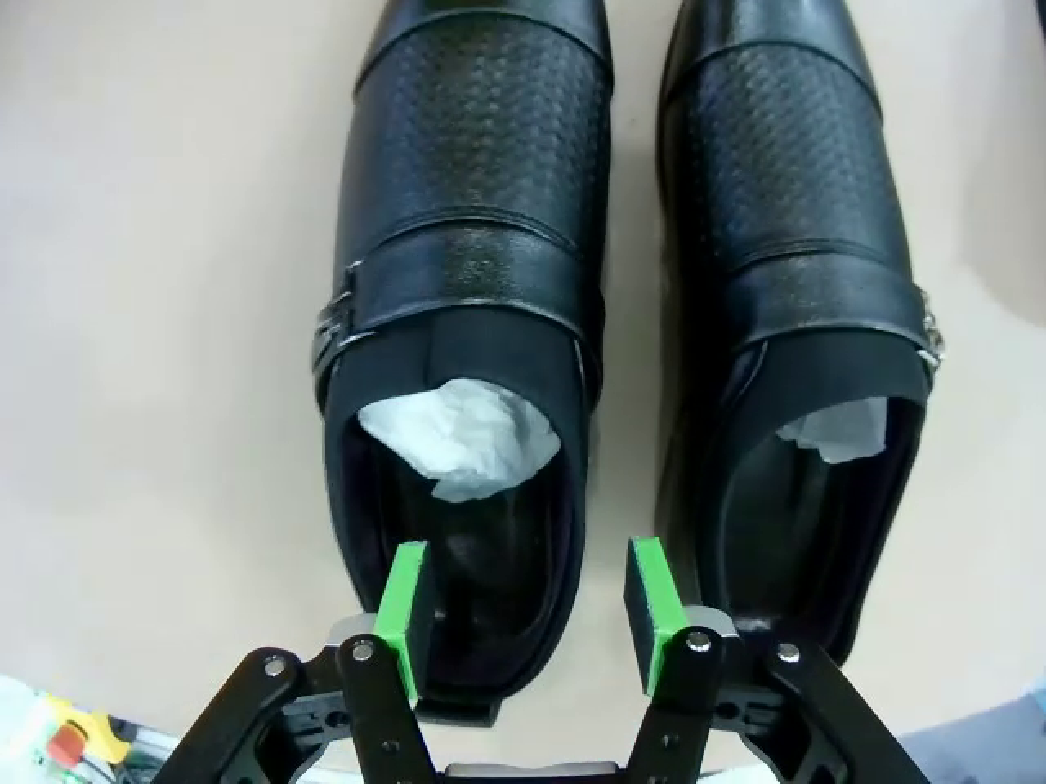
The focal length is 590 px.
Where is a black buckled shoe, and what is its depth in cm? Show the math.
Pixel: (474, 219)
Endpoints: (314, 354), (600, 364)
Apparent size = √((600 - 314)² + (364 - 354)²) = 286 px
True size ≈ 7.4 cm
Distance from the camera = focal length · true size / apparent size = 590 · 7.4 / 286 = 15.3 cm
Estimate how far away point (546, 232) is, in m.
0.14
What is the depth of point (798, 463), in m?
0.18
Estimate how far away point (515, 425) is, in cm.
16.0
